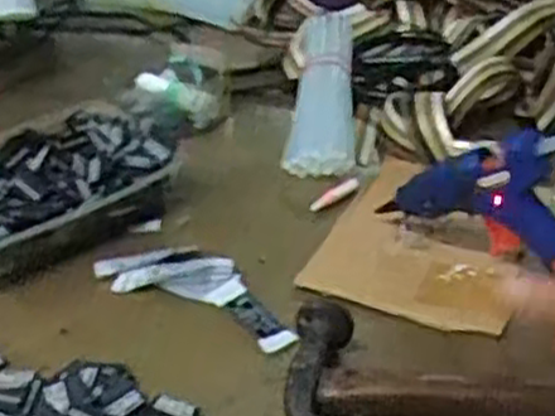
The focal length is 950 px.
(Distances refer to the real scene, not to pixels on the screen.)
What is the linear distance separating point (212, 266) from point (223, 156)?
0.182 metres

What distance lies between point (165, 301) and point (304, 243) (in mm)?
101

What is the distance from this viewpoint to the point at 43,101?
0.844 metres

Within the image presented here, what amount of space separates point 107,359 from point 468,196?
23.4 cm

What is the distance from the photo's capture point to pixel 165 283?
580mm

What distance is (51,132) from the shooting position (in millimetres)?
689

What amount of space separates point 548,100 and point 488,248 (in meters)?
0.228

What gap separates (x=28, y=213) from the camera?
60.2 centimetres

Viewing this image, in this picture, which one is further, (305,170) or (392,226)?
(305,170)

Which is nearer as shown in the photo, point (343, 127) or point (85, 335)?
point (85, 335)

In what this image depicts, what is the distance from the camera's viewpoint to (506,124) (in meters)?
0.783

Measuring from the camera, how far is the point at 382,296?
0.560 meters

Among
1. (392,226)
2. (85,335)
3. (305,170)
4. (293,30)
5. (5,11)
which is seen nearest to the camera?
(85,335)

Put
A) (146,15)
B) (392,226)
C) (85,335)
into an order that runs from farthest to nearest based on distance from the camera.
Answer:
1. (146,15)
2. (392,226)
3. (85,335)

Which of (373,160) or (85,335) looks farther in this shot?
(373,160)

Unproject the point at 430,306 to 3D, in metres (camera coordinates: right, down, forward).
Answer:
(0.090, 0.058, 0.554)

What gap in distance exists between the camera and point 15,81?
855 mm

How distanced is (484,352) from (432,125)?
0.645ft

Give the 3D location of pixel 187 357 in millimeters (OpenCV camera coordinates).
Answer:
(-50, 83, 526)

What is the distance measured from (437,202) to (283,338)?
13.8 cm

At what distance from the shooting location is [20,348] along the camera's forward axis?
542 millimetres

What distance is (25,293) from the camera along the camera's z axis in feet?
1.917

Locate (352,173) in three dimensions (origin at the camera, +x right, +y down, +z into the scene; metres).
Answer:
(0.055, -0.025, 0.693)
